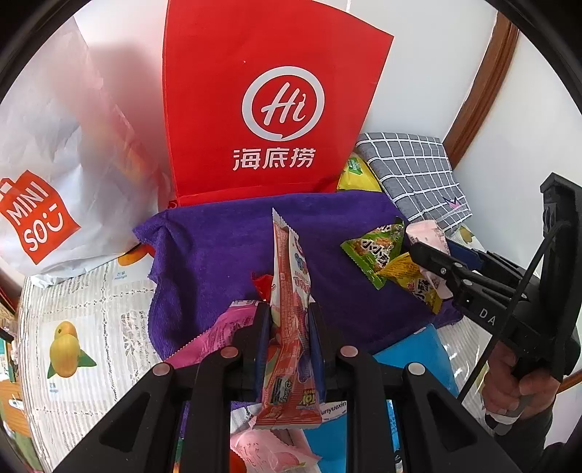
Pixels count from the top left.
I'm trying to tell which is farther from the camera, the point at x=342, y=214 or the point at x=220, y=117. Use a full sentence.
Between the point at x=342, y=214 and the point at x=220, y=117, the greater distance from the camera belongs to the point at x=342, y=214.
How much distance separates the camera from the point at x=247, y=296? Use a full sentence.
The point at x=247, y=296 sits 0.225m from the camera.
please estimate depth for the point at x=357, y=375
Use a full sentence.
The range from the camera to the point at x=357, y=375 is 0.063m.
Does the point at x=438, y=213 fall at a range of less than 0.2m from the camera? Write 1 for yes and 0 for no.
0
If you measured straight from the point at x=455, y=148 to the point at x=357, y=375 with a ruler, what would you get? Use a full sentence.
The real-world distance between the point at x=455, y=148 and the point at x=357, y=375 is approximately 0.715m.
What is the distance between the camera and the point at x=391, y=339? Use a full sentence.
The point at x=391, y=339 appears at a camera distance of 0.185m.
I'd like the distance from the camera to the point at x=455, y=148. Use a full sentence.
The estimated depth of the point at x=455, y=148 from the camera is 0.467m.
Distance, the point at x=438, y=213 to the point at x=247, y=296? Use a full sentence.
Taking depth into account, the point at x=438, y=213 and the point at x=247, y=296 are 0.375m apart.
